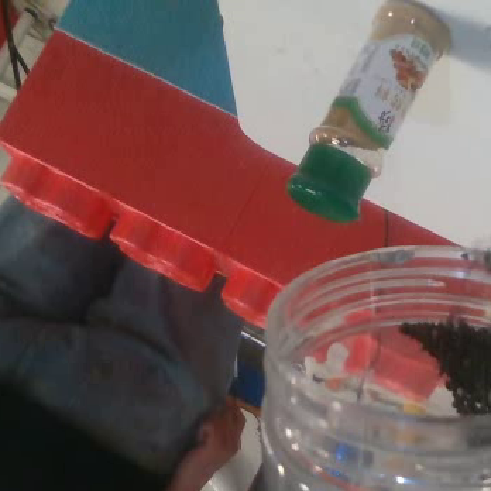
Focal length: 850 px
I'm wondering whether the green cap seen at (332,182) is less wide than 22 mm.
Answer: no
